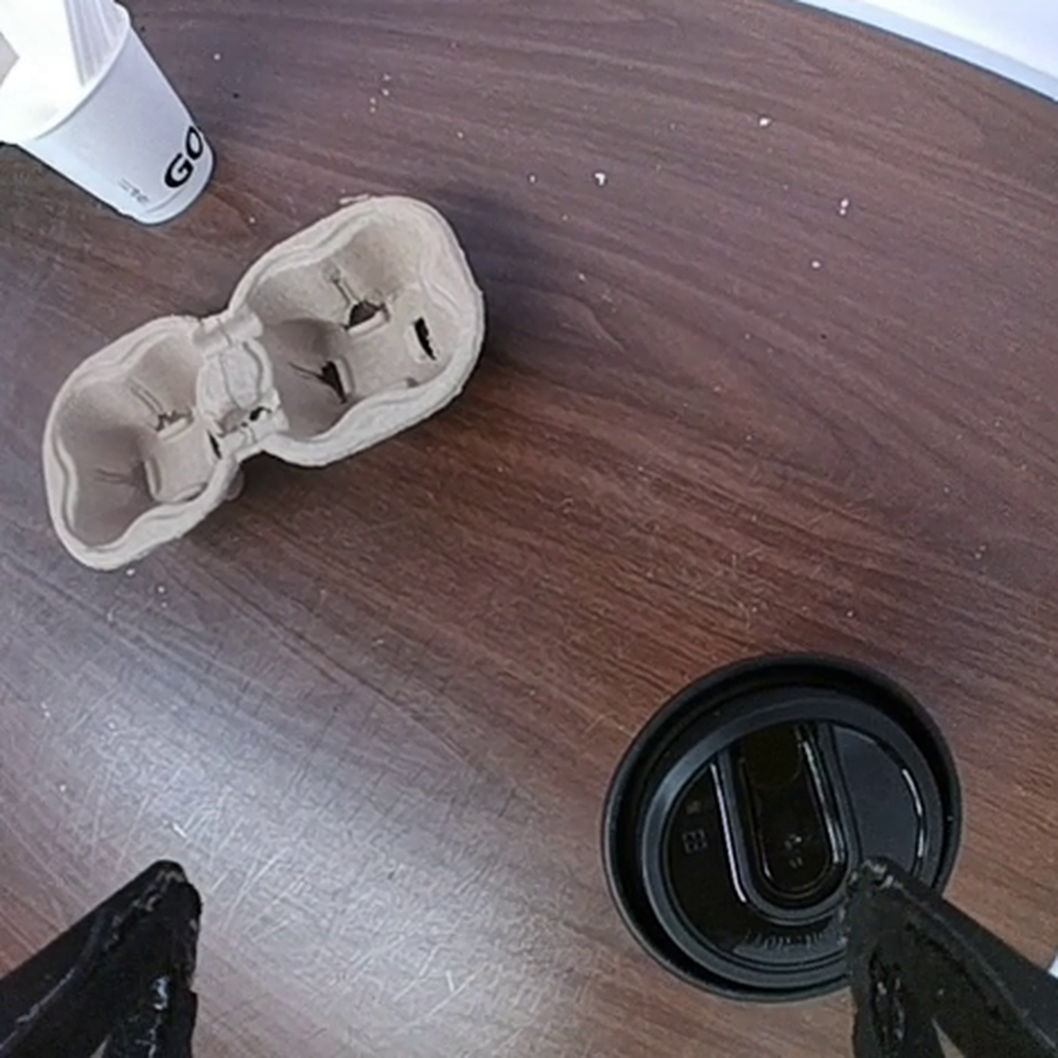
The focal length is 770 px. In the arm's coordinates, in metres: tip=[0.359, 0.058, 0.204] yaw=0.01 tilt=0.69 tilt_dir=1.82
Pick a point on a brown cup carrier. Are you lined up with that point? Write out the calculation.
Brown cup carrier: at (350, 334)
Where the gripper would land if it went straight down: (589, 824)
Error right in the image ≈ -0.112 m
Error up in the image ≈ 0.192 m
Image right, in the arm's axes = (cos(yaw), sin(yaw)) = (cos(0.01), sin(0.01)) = (1.000, 0.010)
Image up, in the arm's axes = (-sin(yaw), cos(yaw)) = (-0.010, 1.000)
Move = error right × image right + error up × image up = -0.112 × (1.000, 0.010) + 0.192 × (-0.010, 1.000) = (-0.114, 0.191) m
Target = tip + move = (0.359, 0.058) + (-0.114, 0.191) = (0.245, 0.249) m
Length of the move = √((-0.114)² + 0.191²) = 0.222 m
Lined up (within 0.02 m)? 0.222 ≥ 0.02, so no
